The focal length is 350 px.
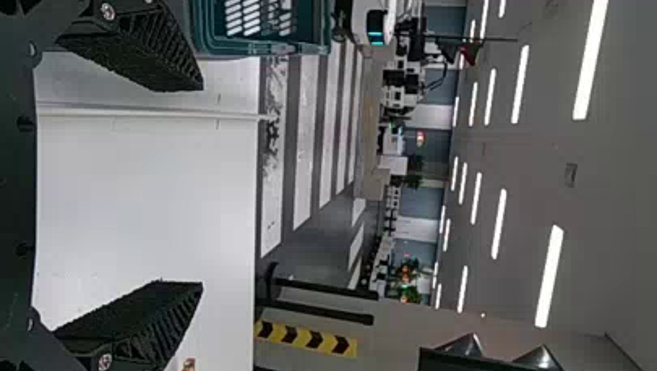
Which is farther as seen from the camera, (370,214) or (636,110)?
(370,214)

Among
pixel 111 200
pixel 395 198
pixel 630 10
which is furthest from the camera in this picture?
pixel 395 198

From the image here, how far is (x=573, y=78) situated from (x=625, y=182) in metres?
1.66

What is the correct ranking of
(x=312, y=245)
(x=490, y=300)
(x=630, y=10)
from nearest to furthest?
(x=630, y=10), (x=312, y=245), (x=490, y=300)

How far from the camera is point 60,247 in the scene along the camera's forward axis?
1.005 ft

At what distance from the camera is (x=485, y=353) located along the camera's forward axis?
2.46 metres

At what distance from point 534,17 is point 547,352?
217.22 inches

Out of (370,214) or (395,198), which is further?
(395,198)

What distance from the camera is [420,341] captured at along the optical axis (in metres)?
2.58

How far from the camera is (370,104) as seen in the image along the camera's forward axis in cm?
723.5

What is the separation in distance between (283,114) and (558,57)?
12.190 feet

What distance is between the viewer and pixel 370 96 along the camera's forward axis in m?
7.20

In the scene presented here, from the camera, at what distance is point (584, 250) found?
3202 millimetres

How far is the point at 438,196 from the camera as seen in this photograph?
480.03 inches

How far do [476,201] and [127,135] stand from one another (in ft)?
28.24

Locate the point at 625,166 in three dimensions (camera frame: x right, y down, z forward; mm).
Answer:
(2366, -155, 2757)

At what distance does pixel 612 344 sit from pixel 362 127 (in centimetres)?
519.2

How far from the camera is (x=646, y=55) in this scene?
266.0cm

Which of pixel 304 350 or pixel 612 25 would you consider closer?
pixel 304 350

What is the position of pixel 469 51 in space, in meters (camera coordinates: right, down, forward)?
(2.382, -2.273, 5.886)

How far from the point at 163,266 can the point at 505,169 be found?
262.03 inches

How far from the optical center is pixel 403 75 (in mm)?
8785

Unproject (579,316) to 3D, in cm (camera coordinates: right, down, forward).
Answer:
(228.7, 119.7, 314.6)
